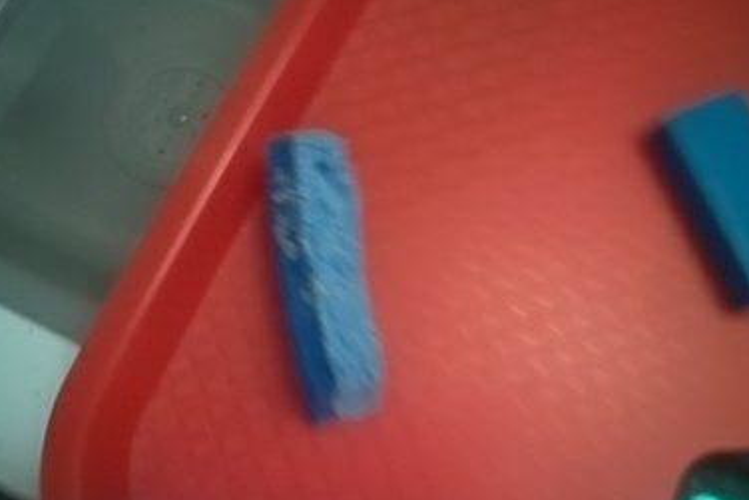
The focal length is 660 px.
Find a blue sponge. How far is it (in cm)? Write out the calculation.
Position in the image: (313, 178)
Edges: (304, 132), (344, 416)
Apparent size = √((344 - 304)² + (416 - 132)²) = 287 px
Physical size ≈ 7.4 cm
Distance from the camera = focal length × physical size / apparent size = 660 × 7.4 / 287 = 17.0 cm
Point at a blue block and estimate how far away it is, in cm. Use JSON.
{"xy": [730, 174], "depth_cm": 18.8}
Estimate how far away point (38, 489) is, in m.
0.178
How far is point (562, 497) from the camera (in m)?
0.187
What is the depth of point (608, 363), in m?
0.194
